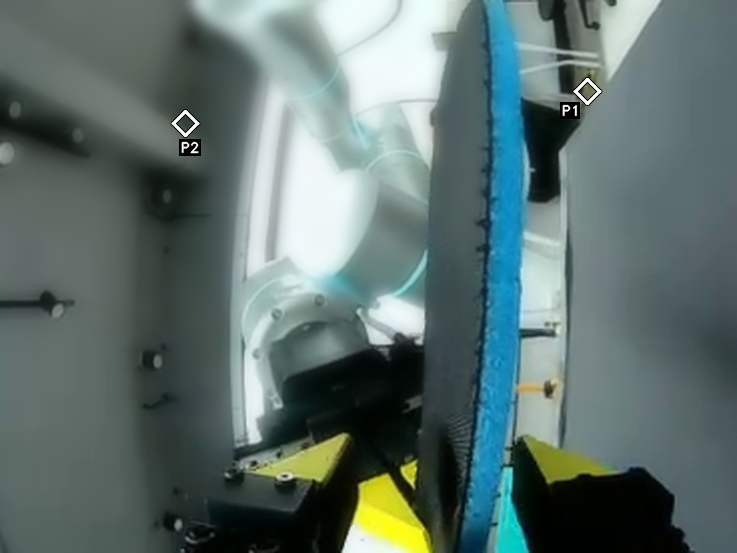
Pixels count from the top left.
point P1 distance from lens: 263 centimetres
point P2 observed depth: 324 centimetres
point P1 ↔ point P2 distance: 326 centimetres
